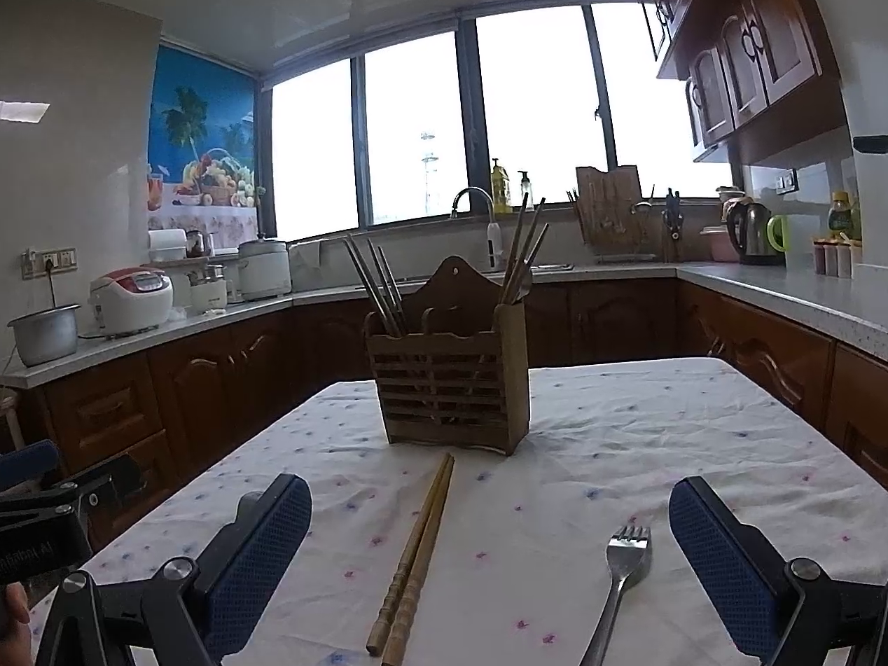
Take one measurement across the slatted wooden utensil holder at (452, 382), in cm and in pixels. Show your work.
Physical size ≈ 17.2 cm
Edges: (440, 265), (453, 444)
Apparent size = √((453 − 440)² + (444 − 265)²) = 179 px
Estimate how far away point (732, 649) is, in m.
0.135
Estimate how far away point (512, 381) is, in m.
0.363
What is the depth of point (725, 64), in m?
0.942
